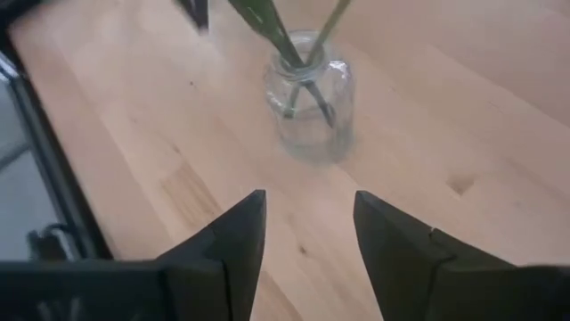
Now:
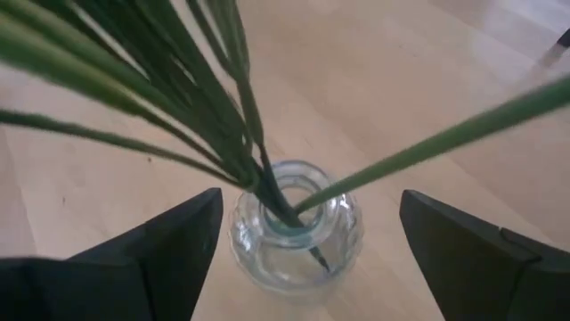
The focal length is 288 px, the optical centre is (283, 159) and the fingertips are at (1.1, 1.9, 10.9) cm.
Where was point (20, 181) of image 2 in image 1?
[98, 110]
